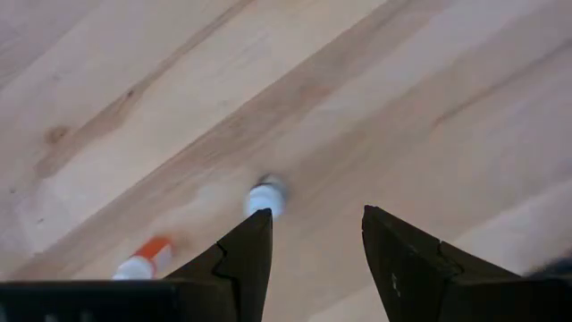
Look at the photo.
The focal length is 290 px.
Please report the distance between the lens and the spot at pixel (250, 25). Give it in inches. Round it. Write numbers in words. Six inches
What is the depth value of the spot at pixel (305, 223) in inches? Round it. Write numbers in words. Seven inches
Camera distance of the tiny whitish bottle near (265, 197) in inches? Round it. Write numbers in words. Six inches
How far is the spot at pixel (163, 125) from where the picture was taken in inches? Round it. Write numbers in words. Seven inches
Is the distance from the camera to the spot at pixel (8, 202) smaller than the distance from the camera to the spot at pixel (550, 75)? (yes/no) No
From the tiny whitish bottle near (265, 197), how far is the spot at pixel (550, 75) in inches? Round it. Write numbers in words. Six inches
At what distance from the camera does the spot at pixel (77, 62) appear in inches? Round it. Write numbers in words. Seven inches
